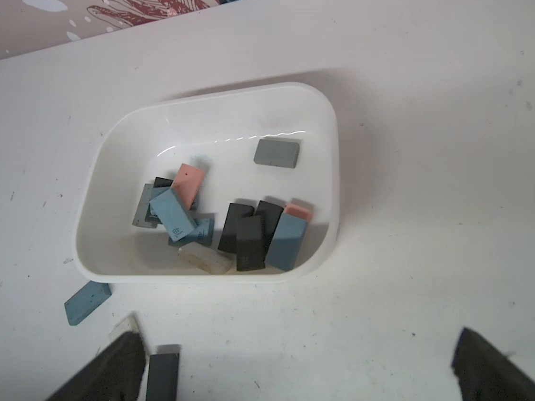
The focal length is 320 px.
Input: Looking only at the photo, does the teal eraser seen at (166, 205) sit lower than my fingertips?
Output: No.
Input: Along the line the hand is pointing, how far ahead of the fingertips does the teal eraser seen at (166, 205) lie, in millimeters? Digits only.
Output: 199
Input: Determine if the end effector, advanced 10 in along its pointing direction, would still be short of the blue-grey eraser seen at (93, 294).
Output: No.
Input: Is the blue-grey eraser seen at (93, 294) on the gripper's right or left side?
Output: left
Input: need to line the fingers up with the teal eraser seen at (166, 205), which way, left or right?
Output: left
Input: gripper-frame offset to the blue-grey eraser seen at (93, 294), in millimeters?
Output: left 210, then down 170, then forward 176
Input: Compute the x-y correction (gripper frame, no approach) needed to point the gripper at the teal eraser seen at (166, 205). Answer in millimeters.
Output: left 128, then down 83
